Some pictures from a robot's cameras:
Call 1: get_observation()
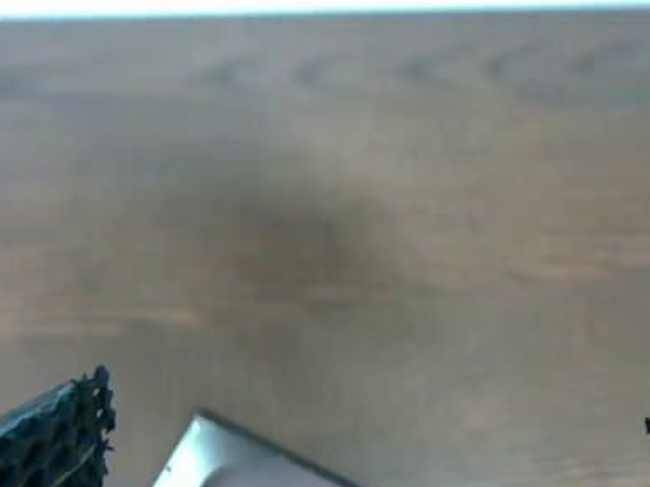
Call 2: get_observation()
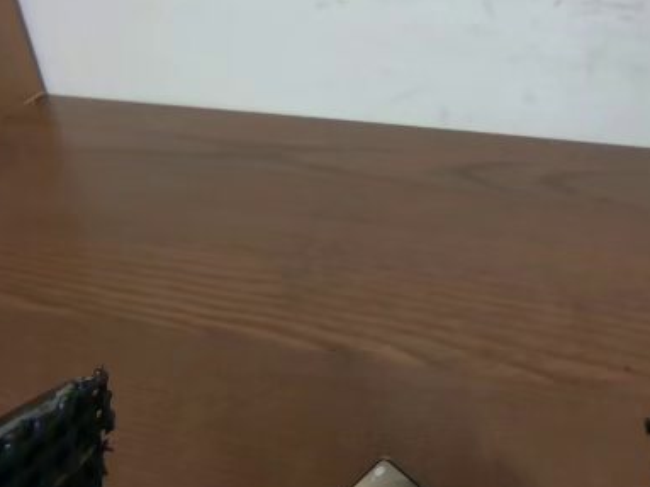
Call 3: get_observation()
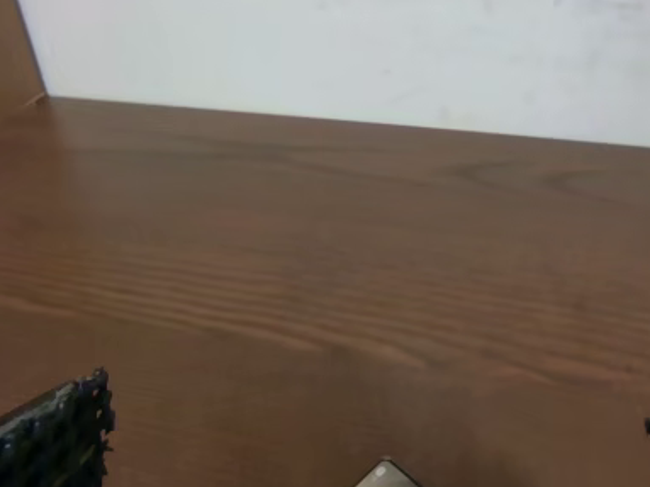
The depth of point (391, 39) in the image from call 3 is 57.8 cm.
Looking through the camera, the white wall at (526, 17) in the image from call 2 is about 52.6 cm away.
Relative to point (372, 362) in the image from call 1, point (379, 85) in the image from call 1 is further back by 13.4 cm.
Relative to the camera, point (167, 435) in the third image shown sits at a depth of 29.5 cm.
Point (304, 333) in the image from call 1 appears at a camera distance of 43.9 cm.
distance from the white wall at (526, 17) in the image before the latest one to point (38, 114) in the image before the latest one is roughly 55.3 cm
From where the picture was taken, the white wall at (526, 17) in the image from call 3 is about 52.6 cm away.
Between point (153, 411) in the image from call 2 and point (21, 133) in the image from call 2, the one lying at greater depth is point (21, 133) in the image from call 2.
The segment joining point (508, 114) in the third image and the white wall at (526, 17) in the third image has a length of 10.4 cm.
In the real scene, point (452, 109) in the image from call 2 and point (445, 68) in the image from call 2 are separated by 4.7 cm, point to point.
